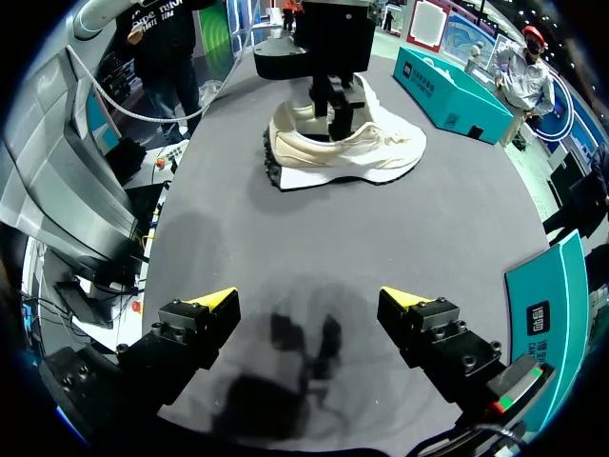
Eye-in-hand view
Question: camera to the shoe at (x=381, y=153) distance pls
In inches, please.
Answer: 10.9 inches

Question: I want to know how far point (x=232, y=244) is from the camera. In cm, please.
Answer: 25.7 centimeters

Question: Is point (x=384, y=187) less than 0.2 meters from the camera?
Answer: No

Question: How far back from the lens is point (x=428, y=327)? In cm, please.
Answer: 6.2 centimeters

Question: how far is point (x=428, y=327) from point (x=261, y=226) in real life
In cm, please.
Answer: 24.1 centimeters

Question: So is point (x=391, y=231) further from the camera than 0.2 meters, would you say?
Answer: Yes

